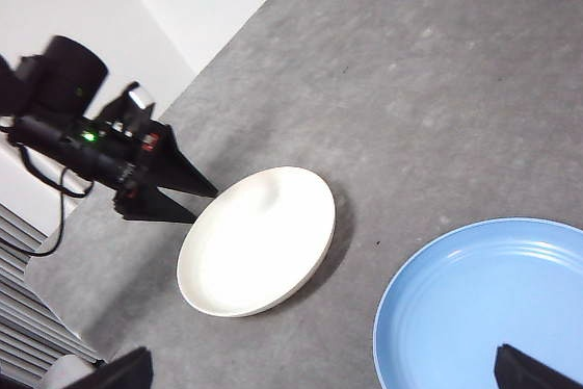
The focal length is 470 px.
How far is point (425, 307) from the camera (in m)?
0.397
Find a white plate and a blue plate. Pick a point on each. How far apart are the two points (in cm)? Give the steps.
White plate: at (258, 241), depth ≈ 54.2 cm
Blue plate: at (539, 286), depth ≈ 37.0 cm
Difference across the image ≈ 24.8 cm
Depth difference = 54.2 - 37.0 = 17.2 cm
Distance = sqrt(difference across the image^2 + depth difference^2) = sqrt(24.8^2 + 17.2^2) = 30.2 cm
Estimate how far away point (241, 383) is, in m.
0.444
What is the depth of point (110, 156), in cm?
45.6
